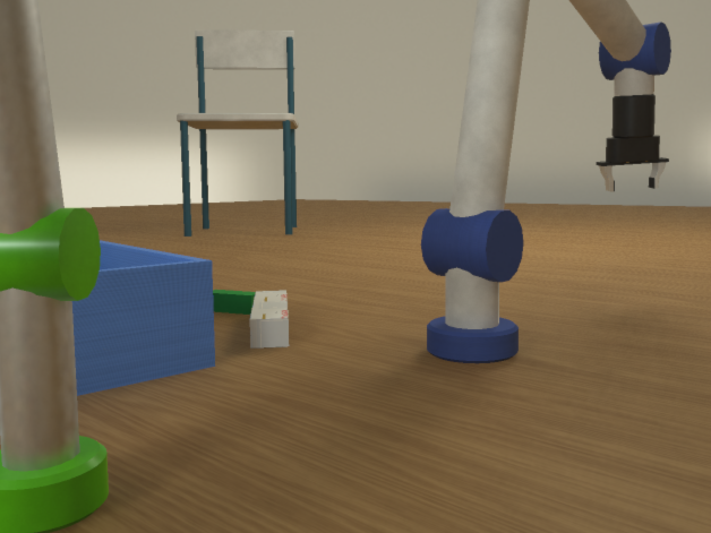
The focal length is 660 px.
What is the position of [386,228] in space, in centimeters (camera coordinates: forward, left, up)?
(279.9, -13.5, 16.6)

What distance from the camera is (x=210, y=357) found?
2.447 ft

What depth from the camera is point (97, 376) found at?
2.194 feet

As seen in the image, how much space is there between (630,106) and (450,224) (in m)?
0.51

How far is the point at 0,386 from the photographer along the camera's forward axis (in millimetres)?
407

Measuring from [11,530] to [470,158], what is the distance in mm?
559

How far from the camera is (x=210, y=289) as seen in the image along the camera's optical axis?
2.419 feet

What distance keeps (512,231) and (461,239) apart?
64 mm

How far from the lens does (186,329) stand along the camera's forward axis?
72.4cm

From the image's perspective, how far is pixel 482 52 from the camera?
0.76m

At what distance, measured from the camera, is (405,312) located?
1026 mm

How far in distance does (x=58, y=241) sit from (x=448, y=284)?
47.6 cm

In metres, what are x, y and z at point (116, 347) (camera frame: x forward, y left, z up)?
(0.677, 0.241, -0.082)

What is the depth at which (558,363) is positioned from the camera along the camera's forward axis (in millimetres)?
733

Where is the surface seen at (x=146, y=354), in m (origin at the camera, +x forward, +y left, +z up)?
(0.699, 0.217, -0.092)

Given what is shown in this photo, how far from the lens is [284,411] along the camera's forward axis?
602 mm
